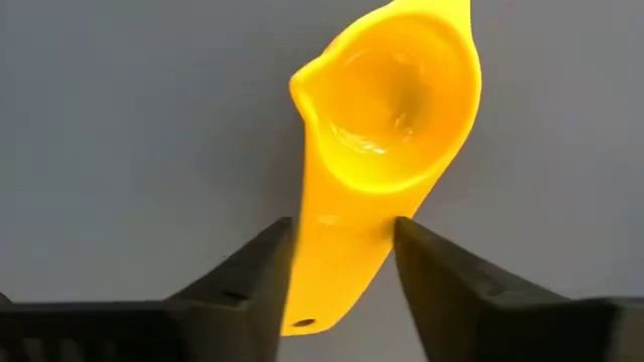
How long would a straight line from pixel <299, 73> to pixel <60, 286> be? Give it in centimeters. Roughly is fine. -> roughly 17 centimeters
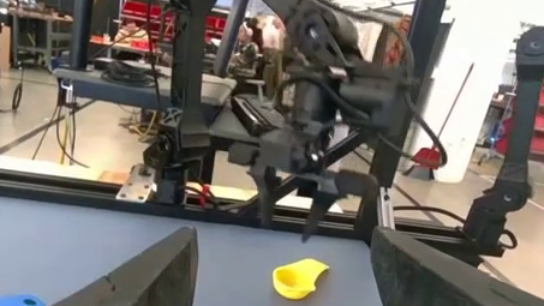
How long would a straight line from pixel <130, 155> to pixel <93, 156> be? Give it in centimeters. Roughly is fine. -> roughly 31 centimeters
